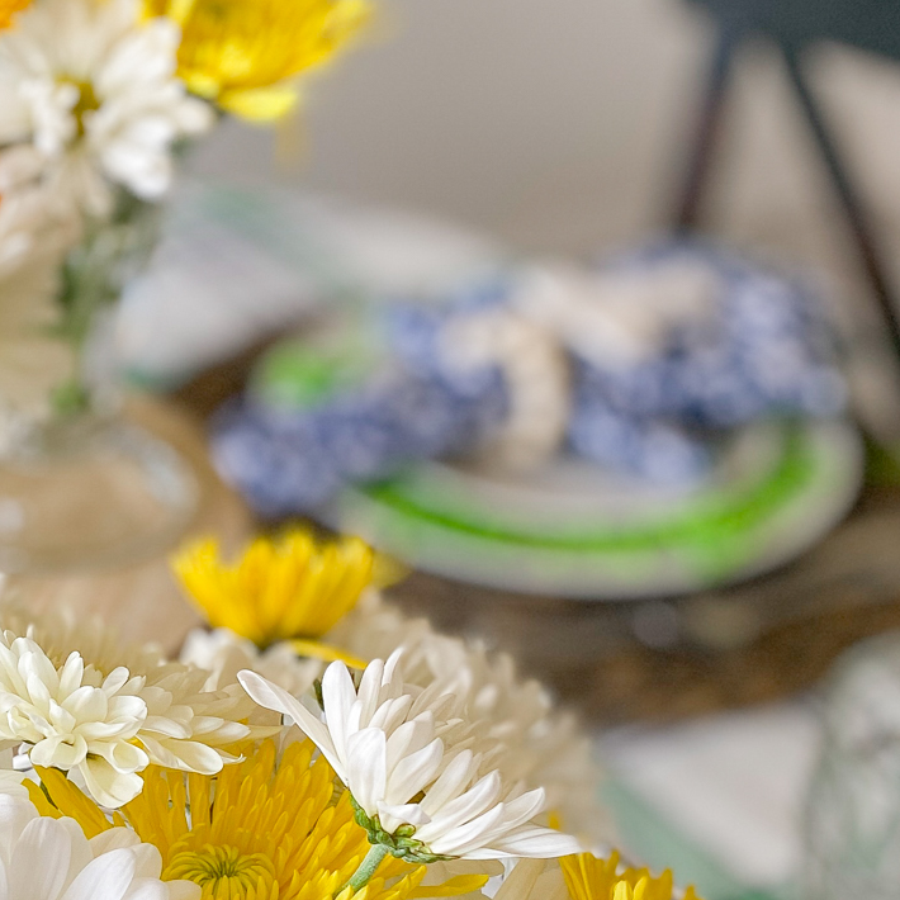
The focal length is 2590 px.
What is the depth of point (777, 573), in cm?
103.6
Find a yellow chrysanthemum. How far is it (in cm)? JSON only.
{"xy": [260, 849], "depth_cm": 46.7}
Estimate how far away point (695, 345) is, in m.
1.073
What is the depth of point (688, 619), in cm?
101.0
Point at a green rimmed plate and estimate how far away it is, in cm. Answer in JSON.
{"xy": [617, 517], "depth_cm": 100.9}
